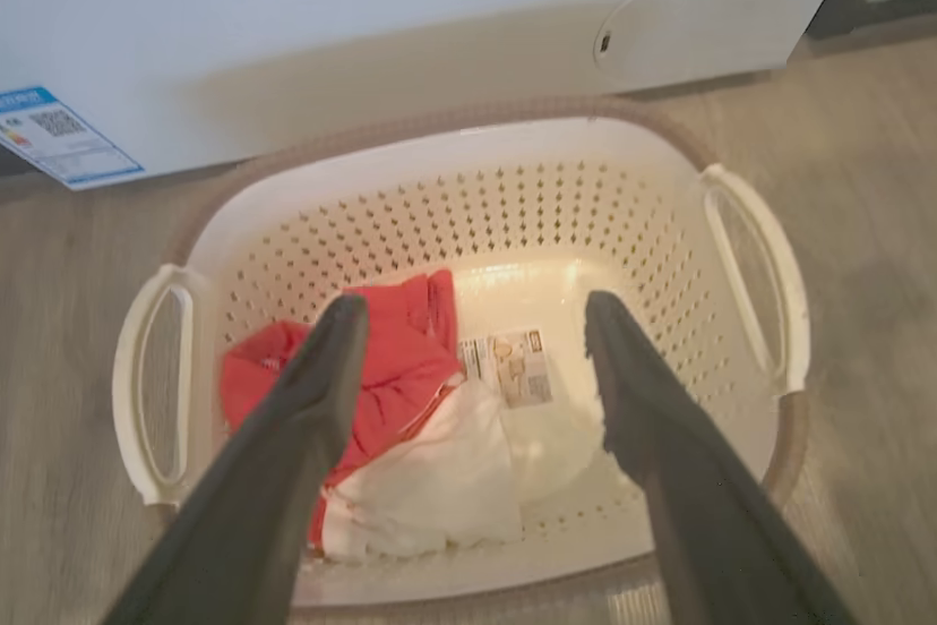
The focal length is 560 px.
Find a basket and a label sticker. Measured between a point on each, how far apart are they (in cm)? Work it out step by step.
Basket: at (559, 198), depth ≈ 35.5 cm
Label sticker: at (504, 359), depth ≈ 38.6 cm
Gap across the image ≈ 11.4 cm
Depth gap = 38.6 - 35.5 = 3.1 cm
Distance = √(gap across the image² + depth gap²) = √(11.4² + 3.1²) = 11.8 cm
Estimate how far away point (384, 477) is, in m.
0.322
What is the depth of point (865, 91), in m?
0.462
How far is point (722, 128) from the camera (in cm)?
45.6
